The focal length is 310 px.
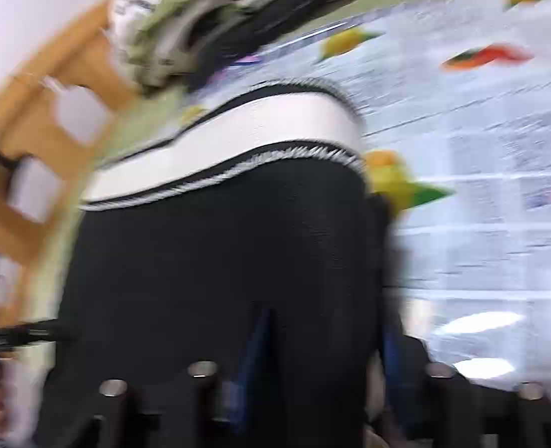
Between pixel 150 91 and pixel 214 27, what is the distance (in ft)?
1.306

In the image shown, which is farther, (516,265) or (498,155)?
(498,155)

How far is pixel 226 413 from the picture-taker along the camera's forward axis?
2.53 inches

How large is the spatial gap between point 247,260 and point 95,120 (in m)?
0.889

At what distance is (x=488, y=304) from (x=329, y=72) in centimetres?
27.8

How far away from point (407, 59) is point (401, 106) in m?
0.079

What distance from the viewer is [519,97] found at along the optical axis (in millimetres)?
160

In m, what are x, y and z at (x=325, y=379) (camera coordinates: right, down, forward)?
(0.014, 0.047, 0.084)

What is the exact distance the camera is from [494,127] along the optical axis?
162 millimetres

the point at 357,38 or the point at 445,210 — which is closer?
the point at 445,210

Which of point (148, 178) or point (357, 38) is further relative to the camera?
point (357, 38)

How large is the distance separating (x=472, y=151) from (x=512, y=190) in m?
0.040

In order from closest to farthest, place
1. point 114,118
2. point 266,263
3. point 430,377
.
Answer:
1. point 430,377
2. point 266,263
3. point 114,118

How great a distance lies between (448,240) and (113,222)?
223 millimetres

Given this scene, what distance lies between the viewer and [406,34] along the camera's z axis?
0.276 m

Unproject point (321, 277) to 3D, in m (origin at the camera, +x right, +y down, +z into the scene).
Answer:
(0.015, 0.017, 0.097)

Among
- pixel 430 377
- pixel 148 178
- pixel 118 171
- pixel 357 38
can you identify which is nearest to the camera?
pixel 430 377

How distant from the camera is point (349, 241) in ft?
0.323

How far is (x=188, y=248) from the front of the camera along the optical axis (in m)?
0.147

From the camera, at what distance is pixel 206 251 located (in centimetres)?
13.9

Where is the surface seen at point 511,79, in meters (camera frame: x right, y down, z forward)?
(0.181, -0.119, 0.171)

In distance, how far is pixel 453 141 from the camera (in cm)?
17.6

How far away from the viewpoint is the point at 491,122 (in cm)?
16.6
